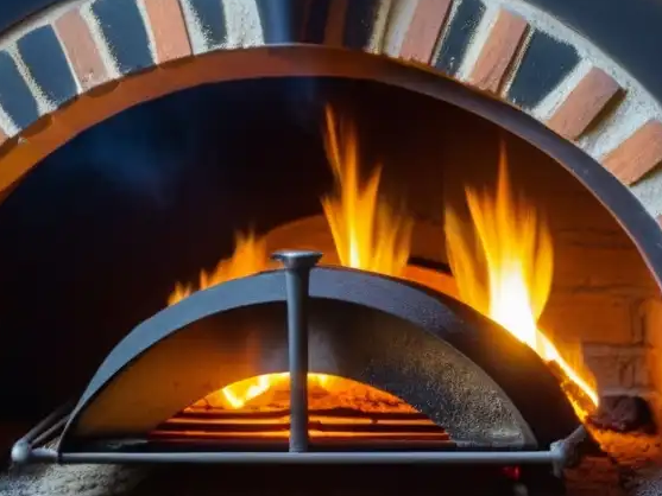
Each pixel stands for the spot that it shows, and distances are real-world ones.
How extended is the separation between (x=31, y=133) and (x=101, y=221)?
1.99ft

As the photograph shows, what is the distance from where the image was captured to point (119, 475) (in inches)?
69.4

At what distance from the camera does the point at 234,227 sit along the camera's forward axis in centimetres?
221

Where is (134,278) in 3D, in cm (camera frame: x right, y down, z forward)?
(-39, 6, 220)

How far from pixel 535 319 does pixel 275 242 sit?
532 mm

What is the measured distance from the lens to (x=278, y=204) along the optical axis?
2210mm

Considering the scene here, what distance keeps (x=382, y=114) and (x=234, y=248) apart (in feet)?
1.29

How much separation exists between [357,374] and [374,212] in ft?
1.98

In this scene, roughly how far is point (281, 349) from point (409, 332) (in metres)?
0.19

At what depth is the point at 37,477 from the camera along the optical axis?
1762 millimetres

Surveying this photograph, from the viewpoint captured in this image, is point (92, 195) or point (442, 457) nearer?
point (442, 457)

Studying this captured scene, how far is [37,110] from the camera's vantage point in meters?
1.57

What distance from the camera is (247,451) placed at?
1568 mm

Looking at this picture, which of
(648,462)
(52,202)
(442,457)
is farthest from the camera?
(52,202)

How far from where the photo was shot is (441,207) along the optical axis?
85.8 inches

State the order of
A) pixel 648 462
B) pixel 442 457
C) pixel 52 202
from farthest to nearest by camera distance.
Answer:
1. pixel 52 202
2. pixel 648 462
3. pixel 442 457

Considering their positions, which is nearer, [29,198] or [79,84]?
[79,84]

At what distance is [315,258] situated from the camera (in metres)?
1.52

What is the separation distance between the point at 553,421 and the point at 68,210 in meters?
1.06

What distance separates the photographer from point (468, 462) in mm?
1514

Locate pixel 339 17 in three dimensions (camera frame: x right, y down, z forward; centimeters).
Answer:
(1, -32, 155)

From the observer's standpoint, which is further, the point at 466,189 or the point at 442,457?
the point at 466,189

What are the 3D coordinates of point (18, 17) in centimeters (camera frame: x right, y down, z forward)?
(-45, -33, 157)
